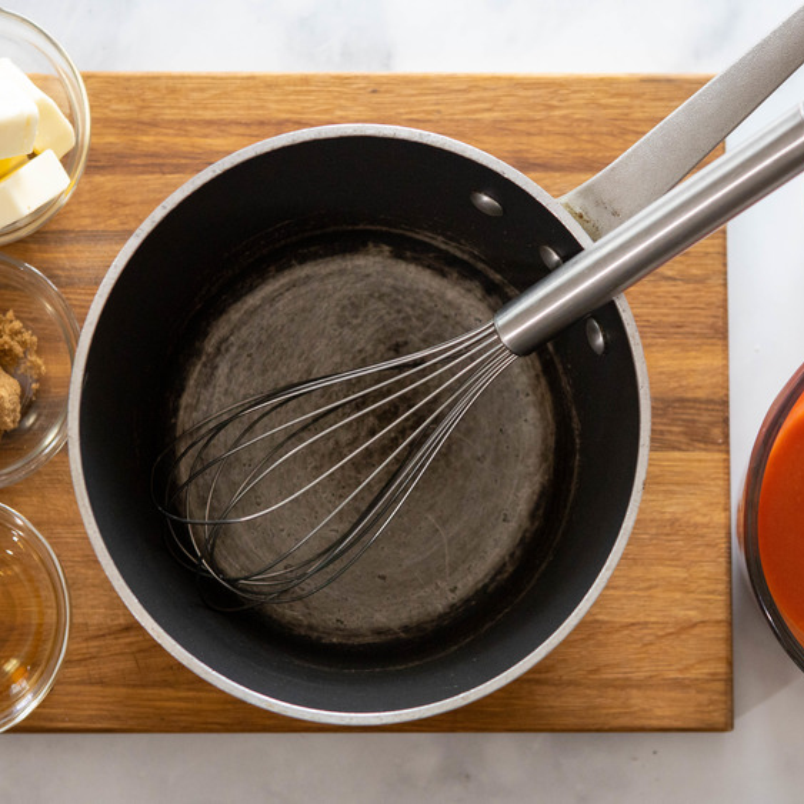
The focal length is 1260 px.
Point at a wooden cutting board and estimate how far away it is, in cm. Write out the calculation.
Position in the image: (683, 347)
Edges: (89, 164), (729, 627)
Span in pixels = sqrt((729 - 89)**2 + (627 - 164)**2) = 790 px
Actual span ~ 24.7 cm
Distance = focal length * actual span / span in pixels = 1260 * 24.7 / 790 = 39.4 cm
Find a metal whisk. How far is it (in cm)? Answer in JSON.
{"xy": [417, 397], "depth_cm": 41.6}
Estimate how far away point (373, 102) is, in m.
0.394
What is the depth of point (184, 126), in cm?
39.2
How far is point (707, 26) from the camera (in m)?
0.431
